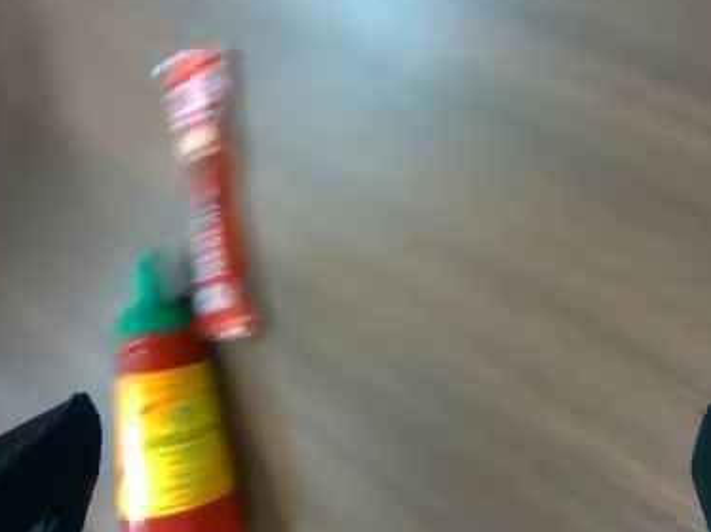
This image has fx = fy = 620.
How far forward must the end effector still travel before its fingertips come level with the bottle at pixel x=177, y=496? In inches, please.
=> 6.0 in ahead.
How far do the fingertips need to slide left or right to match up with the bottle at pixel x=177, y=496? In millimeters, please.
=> Something like 113 mm to the left.
